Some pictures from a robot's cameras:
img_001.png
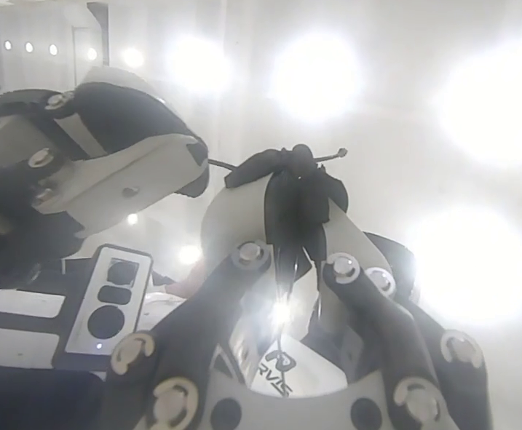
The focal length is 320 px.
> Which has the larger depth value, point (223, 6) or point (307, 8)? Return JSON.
{"answer": "point (223, 6)"}
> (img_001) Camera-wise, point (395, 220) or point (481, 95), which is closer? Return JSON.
{"answer": "point (481, 95)"}
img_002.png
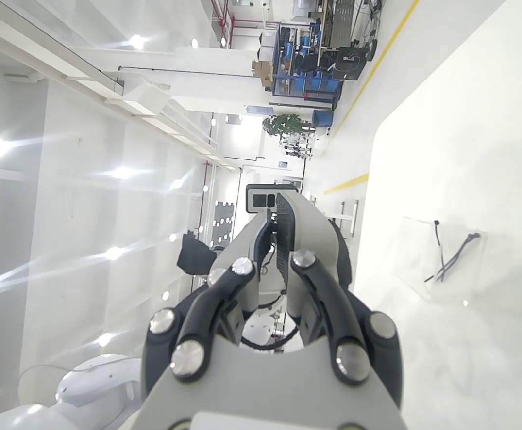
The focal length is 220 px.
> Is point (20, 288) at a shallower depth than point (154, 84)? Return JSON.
{"answer": true}
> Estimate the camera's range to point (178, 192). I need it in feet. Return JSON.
{"answer_ft": 32.6}
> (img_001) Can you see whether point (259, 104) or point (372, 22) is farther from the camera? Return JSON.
{"answer": "point (259, 104)"}
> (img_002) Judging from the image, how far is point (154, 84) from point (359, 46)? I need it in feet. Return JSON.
{"answer_ft": 18.0}
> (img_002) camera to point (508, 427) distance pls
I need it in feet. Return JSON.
{"answer_ft": 0.6}
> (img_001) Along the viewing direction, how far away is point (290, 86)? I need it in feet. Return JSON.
{"answer_ft": 22.9}
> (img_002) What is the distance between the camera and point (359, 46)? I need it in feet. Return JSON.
{"answer_ft": 11.6}
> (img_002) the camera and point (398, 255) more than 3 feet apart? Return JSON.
{"answer": false}
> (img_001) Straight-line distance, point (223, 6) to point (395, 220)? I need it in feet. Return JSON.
{"answer_ft": 21.8}
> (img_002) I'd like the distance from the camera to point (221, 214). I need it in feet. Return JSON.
{"answer_ft": 33.4}
